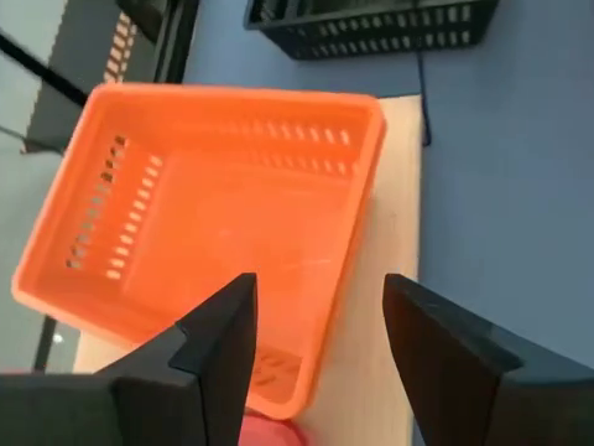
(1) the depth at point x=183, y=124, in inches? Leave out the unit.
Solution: 8.2
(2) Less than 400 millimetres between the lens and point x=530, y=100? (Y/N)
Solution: Y
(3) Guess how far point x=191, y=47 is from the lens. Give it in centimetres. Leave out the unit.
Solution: 34.5
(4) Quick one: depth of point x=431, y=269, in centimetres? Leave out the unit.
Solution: 22.6
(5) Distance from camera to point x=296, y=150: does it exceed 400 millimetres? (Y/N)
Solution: N
